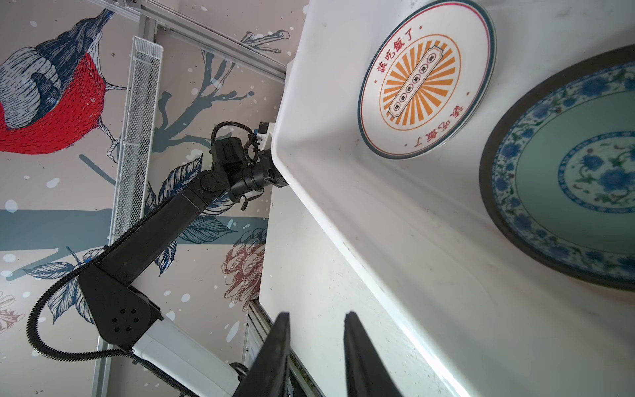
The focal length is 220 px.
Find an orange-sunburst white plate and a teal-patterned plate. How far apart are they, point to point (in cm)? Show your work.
Orange-sunburst white plate: pixel (428, 73), depth: about 27.8 cm
Teal-patterned plate: pixel (559, 159), depth: about 17.9 cm
Offset across the image: about 12.7 cm
Depth offset = 27.8 - 17.9 = 9.9 cm
Straight-line distance = sqrt(offset across the image^2 + depth offset^2) = sqrt(12.7^2 + 9.9^2) = 16.1 cm
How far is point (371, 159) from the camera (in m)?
0.366
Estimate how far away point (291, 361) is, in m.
0.508
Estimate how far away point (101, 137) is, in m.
0.531
